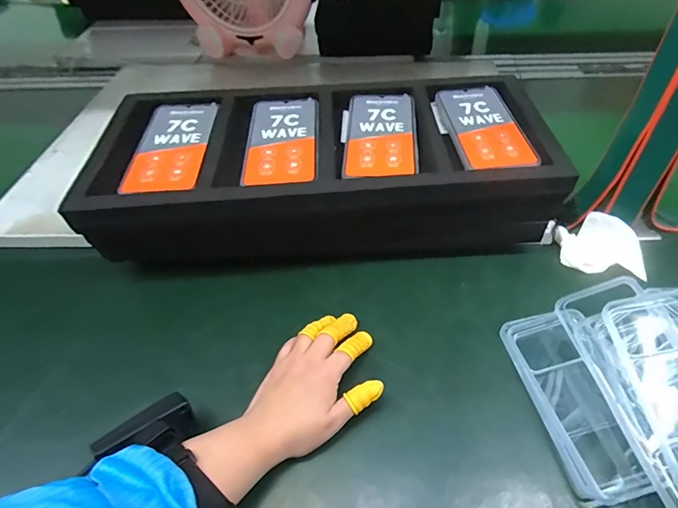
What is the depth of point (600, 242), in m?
0.453
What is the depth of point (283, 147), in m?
0.452
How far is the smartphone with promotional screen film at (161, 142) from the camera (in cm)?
45.1
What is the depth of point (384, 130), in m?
0.465
